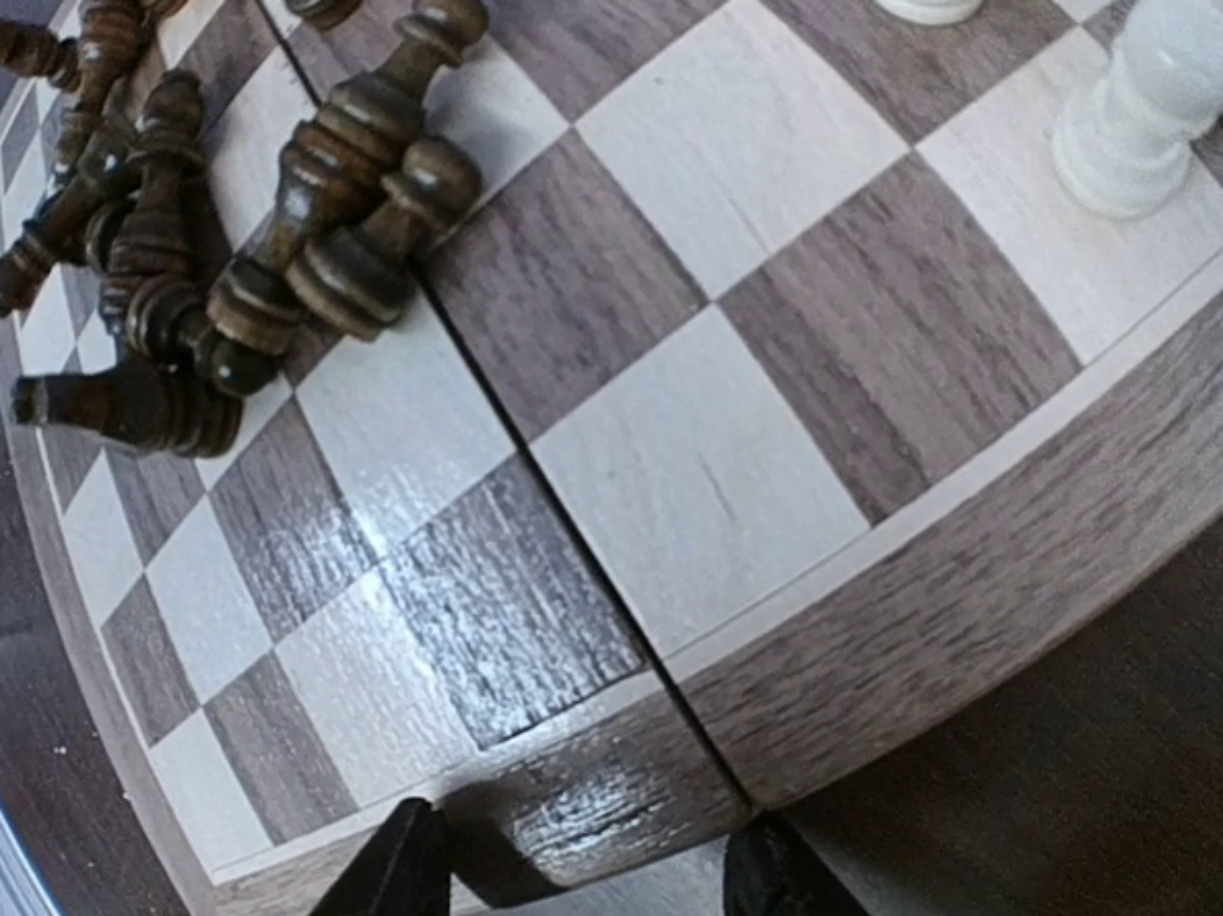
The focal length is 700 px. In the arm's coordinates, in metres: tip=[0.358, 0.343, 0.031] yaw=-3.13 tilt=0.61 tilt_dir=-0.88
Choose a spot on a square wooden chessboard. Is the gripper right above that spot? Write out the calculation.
Square wooden chessboard: pixel (772, 306)
Where the gripper would land: (584, 829)
Error right in the picture ≈ 0.028 m
Error up in the picture ≈ 0.071 m
Picture right, in the arm's axes = (cos(yaw), sin(yaw)) = (cos(-3.13), sin(-3.13)) = (-1.000, -0.012)
Picture up, in the arm's axes = (-sin(yaw), cos(yaw)) = (0.012, -1.000)
Move = error right × picture right + error up × picture up = 0.028 × (-1.000, -0.012) + 0.071 × (0.012, -1.000) = (-0.027, -0.071) m
Goal = tip + move = (0.358, 0.343) + (-0.027, -0.071) = (0.331, 0.272) m
Distance to move = √((-0.027)² + (-0.071)²) = 0.076 m
Lined up (within 0.02 m)? 0.076 ≥ 0.02, so no
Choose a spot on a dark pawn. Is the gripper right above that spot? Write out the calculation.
Dark pawn: pixel (349, 275)
Where the gripper would land: (584, 829)
Error right in the picture ≈ -0.024 m
Error up in the picture ≈ 0.079 m
Picture right, in the arm's axes = (cos(yaw), sin(yaw)) = (cos(-3.13), sin(-3.13)) = (-1.000, -0.012)
Picture up, in the arm's axes = (-sin(yaw), cos(yaw)) = (0.012, -1.000)
Move = error right × picture right + error up × picture up = -0.024 × (-1.000, -0.012) + 0.079 × (0.012, -1.000) = (0.025, -0.079) m
Goal = tip + move = (0.358, 0.343) + (0.025, -0.079) = (0.383, 0.264) m
Distance to move = √(0.025² + (-0.079)²) = 0.083 m
Lined up (within 0.02 m)? 0.083 ≥ 0.02, so no
